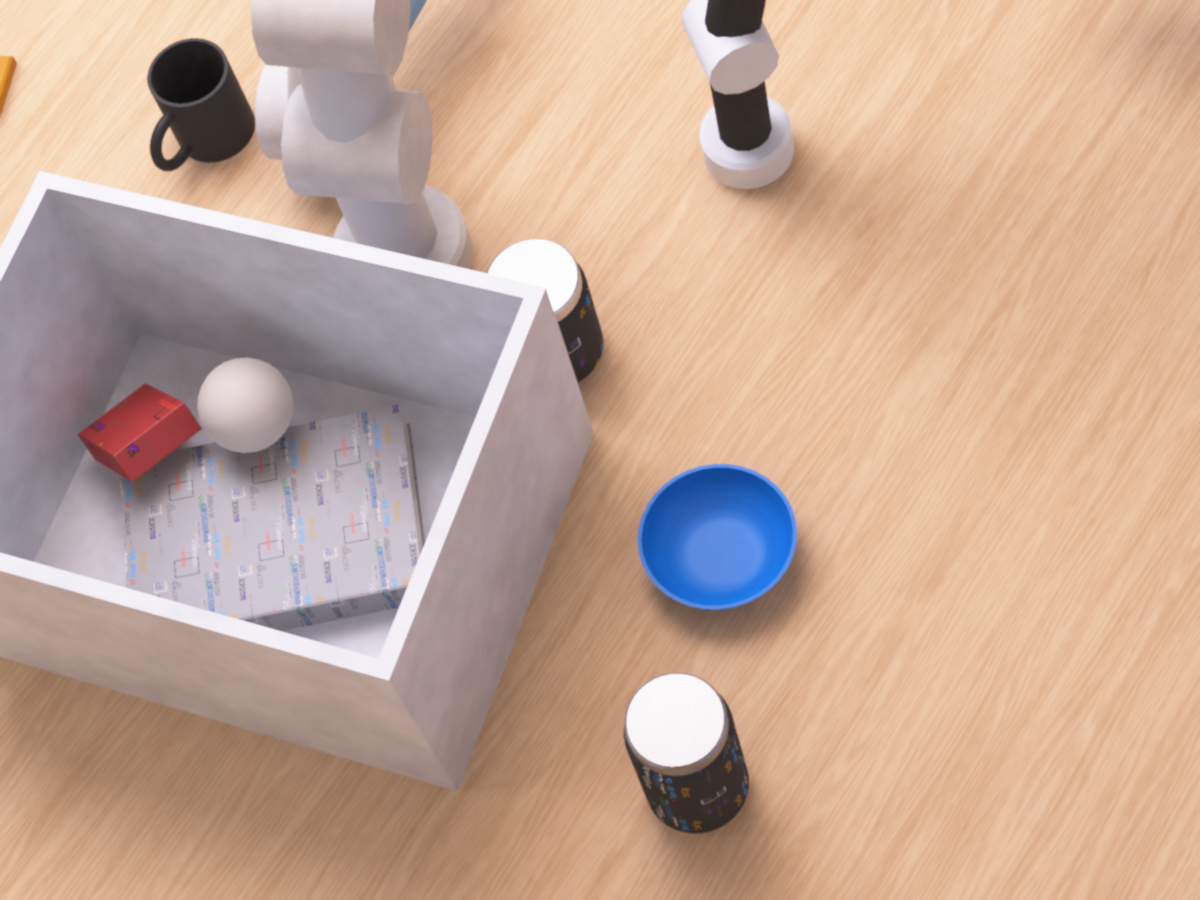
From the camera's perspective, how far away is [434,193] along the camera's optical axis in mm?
1913

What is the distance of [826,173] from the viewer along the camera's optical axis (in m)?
1.908

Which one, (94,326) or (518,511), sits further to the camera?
(94,326)

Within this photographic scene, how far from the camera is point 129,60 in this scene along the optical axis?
2.065m

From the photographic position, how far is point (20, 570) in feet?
5.250

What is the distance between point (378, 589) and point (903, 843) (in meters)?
0.424

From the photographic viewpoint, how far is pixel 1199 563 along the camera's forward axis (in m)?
1.713

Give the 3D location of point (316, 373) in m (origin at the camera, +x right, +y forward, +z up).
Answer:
(-0.224, 1.882, 0.060)

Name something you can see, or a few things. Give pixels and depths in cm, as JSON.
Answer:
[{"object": "ball", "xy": [245, 405], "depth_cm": 177.3}, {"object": "mug", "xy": [192, 119], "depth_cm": 194.7}]

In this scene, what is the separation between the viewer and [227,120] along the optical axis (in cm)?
196.6

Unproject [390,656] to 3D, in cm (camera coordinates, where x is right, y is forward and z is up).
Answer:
(-13.4, 153.1, -13.3)

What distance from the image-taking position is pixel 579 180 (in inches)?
76.38

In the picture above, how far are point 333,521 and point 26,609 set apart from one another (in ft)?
0.794

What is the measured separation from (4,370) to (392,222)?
31.1cm

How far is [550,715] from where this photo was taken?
5.688 feet

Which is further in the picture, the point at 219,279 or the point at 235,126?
the point at 235,126

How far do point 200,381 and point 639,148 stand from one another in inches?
15.82

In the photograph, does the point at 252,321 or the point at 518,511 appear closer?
the point at 518,511
